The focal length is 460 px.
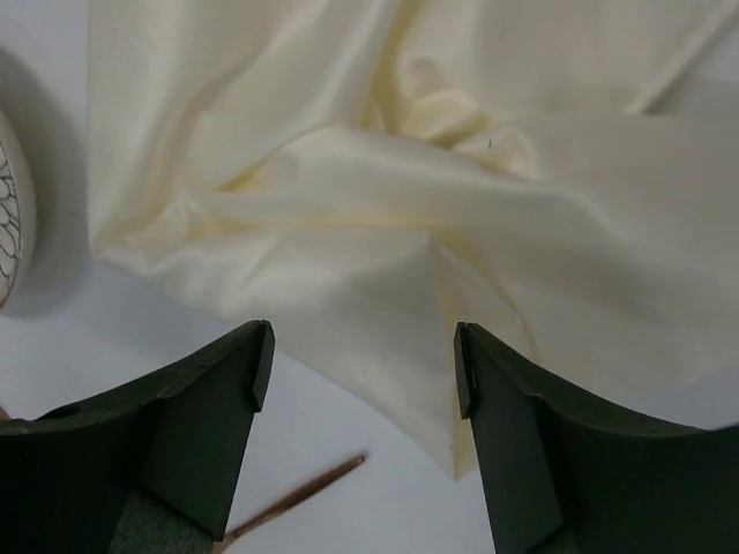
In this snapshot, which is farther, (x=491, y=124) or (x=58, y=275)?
(x=58, y=275)

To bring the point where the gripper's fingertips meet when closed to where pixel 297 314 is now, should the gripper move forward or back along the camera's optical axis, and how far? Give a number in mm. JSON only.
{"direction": "forward", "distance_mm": 72}

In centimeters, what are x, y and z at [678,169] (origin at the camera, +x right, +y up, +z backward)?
(11.8, 4.1, -17.7)

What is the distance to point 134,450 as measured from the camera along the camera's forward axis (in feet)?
0.23

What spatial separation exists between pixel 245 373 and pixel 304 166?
101 mm

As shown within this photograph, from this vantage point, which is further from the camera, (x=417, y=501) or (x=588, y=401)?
(x=417, y=501)

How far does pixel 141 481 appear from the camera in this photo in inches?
2.89

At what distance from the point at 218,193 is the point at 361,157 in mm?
109

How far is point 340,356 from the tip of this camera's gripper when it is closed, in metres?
0.09

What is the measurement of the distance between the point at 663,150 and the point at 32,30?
1.203ft

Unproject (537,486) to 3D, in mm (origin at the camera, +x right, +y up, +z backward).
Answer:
(27, -36, -76)

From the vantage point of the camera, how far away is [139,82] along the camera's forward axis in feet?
0.78

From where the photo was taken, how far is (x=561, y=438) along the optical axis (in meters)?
0.07

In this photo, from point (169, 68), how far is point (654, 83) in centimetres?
23.1

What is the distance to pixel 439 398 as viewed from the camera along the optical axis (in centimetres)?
23.6

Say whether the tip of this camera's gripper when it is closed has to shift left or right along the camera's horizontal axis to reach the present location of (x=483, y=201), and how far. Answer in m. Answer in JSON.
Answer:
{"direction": "right", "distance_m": 0.042}

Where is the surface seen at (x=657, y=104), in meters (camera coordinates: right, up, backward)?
(0.116, 0.071, -0.187)

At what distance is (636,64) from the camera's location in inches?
7.25

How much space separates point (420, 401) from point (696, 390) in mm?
130

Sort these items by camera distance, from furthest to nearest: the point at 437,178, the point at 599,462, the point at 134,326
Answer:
1. the point at 134,326
2. the point at 437,178
3. the point at 599,462

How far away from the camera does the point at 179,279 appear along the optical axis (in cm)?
24.2

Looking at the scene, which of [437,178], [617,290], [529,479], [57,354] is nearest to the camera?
[529,479]

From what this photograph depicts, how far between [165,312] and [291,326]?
12.6 cm

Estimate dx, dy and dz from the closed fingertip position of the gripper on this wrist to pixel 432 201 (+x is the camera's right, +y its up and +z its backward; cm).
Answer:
(2.5, 4.6, -1.8)

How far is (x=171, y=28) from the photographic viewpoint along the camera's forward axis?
235 millimetres

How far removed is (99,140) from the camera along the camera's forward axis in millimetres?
252

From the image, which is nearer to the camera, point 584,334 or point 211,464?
point 211,464
